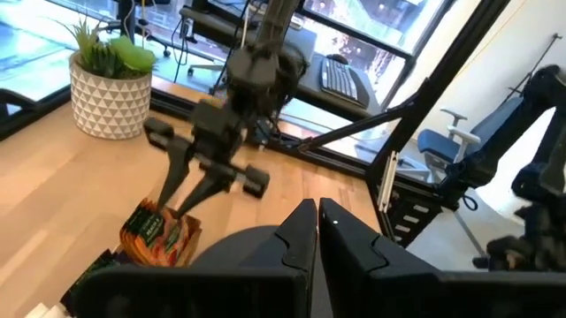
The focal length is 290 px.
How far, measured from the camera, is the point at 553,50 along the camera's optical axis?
2.639 meters

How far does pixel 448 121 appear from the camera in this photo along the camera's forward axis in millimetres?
2849

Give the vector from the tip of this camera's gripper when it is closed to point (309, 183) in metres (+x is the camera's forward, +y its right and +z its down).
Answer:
(0.573, 0.046, 0.031)

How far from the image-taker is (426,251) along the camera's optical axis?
197.8cm

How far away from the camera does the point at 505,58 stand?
8.812 feet

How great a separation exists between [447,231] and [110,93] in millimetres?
2499

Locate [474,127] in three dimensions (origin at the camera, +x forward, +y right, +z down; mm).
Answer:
(2638, 1758, -320)

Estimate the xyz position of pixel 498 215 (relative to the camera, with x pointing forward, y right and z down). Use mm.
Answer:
(2869, 2157, 538)

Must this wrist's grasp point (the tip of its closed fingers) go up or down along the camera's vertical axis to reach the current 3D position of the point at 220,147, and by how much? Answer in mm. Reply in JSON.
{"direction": "up", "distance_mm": 39}

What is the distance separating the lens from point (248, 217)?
1.720 ft

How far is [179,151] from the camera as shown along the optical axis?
0.368 m

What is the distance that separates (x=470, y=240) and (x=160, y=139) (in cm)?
263.0

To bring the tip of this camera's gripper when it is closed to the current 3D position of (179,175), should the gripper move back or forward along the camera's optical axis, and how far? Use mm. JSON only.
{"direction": "forward", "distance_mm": 259}

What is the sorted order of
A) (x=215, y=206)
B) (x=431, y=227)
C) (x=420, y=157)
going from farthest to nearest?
(x=420, y=157)
(x=431, y=227)
(x=215, y=206)

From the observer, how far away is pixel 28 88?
21.04 inches

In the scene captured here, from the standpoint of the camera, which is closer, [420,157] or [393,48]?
[420,157]

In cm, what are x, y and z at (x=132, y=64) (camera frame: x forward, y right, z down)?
(50.5, -27.2, -17.3)

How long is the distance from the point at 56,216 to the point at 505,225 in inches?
135.37

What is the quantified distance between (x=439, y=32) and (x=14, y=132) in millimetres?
3515

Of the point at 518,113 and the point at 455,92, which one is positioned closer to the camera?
the point at 518,113

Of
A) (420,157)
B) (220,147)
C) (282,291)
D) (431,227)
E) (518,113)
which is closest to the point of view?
(282,291)

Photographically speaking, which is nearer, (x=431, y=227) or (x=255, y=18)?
(x=255, y=18)

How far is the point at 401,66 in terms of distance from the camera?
3.443 meters

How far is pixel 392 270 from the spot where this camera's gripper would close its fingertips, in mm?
54

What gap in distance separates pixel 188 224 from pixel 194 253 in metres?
0.062

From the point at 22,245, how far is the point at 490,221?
3.302m

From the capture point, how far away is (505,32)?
101.06 inches
